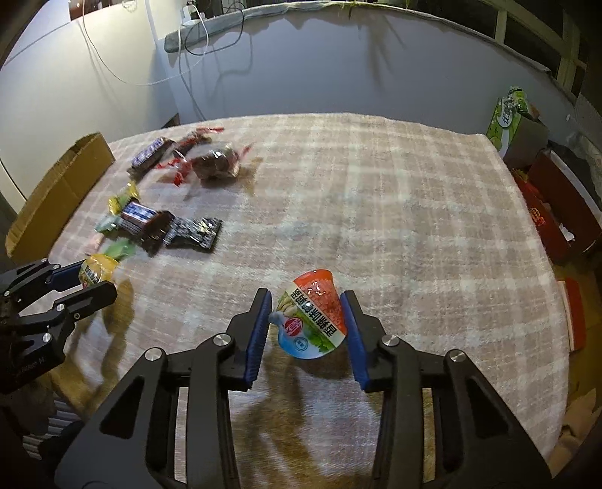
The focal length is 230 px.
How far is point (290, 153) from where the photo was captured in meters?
0.232

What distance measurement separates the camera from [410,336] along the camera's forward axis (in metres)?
0.119

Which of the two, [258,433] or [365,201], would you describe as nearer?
[258,433]

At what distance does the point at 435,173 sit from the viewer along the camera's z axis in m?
0.203

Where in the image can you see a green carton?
(503,120)

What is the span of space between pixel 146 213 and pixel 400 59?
0.702m

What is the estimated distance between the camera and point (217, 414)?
0.044 m

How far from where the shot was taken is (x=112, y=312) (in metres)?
0.137

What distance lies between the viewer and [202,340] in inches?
4.99

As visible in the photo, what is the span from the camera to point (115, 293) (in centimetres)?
12.6

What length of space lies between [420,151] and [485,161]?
99mm

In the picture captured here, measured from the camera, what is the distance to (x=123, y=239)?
18.3 cm

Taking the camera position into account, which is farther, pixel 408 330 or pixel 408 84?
pixel 408 84

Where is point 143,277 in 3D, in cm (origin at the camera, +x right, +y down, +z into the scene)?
(-13.1, 3.2, 15.6)

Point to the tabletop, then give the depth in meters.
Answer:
(376, 189), 0.194 meters

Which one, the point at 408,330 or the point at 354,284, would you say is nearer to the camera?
the point at 408,330

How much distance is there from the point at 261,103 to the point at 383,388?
796 mm

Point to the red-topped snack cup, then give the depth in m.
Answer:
[312,316], 0.103 m

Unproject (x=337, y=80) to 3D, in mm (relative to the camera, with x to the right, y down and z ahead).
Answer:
(103, -465, 565)

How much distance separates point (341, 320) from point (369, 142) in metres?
0.205
